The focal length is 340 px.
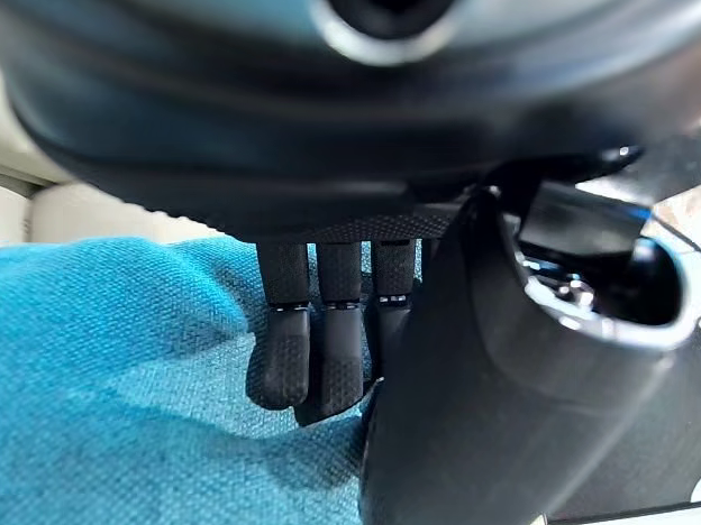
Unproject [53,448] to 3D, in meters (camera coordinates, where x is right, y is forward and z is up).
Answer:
(-0.086, 0.100, -0.054)

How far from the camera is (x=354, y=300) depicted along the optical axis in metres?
0.127

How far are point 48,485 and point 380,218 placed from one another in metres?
0.117

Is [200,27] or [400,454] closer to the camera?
[200,27]

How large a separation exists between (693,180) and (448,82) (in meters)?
0.045

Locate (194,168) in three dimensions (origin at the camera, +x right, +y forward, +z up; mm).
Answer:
(-26, 59, 16)

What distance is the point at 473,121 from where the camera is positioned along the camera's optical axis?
0.049m

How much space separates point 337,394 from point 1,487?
0.094m

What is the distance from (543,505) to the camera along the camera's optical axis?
0.200 feet

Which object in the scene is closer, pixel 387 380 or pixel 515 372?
pixel 515 372

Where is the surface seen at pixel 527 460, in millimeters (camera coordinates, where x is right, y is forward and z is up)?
(31, 57, -34)

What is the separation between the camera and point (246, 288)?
0.125 meters

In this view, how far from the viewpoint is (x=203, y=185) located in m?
0.062

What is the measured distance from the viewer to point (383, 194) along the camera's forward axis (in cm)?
6.7

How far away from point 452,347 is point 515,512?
0.036 metres

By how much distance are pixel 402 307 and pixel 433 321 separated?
0.069 meters

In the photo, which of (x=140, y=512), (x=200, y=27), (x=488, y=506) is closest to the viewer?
(x=200, y=27)

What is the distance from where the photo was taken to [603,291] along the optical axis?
0.190ft

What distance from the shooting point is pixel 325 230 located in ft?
0.291

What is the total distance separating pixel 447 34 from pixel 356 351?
0.096 m

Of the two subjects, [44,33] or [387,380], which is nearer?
[44,33]

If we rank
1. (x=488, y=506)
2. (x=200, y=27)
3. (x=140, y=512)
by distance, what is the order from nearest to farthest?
(x=200, y=27) < (x=488, y=506) < (x=140, y=512)

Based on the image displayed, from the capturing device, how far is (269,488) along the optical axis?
0.272 feet
